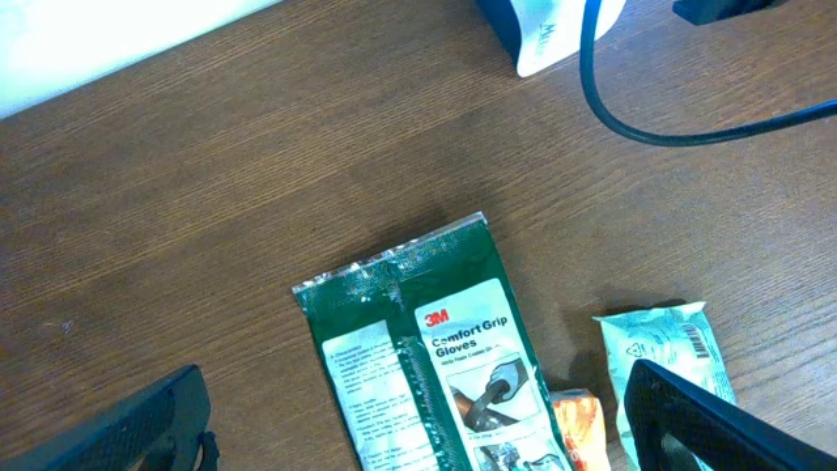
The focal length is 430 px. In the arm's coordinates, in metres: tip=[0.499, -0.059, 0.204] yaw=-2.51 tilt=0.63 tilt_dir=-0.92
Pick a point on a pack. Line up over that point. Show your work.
Pack: pixel (434, 374)
Going straight down, the gripper lands at: (422, 336)
Gap right in the picture ≈ 0.008 m
Gap up in the picture ≈ -0.025 m
Picture right, in the arm's axes = (cos(yaw), sin(yaw)) = (cos(-2.51), sin(-2.51)) = (-0.807, -0.590)
Picture up, in the arm's axes = (-sin(yaw), cos(yaw)) = (0.590, -0.807)
Move = gap right × picture right + gap up × picture up = 0.008 × (-0.807, -0.590) + (-0.025) × (0.590, -0.807) = (-0.021, 0.015) m
New position = tip + move = (0.499, -0.059) + (-0.021, 0.015) = (0.478, -0.044) m
Length of the move = √((-0.021)² + 0.015²) = 0.026 m
Lined up before the move (within 0.02 m)? 0.026 ≥ 0.02, so no
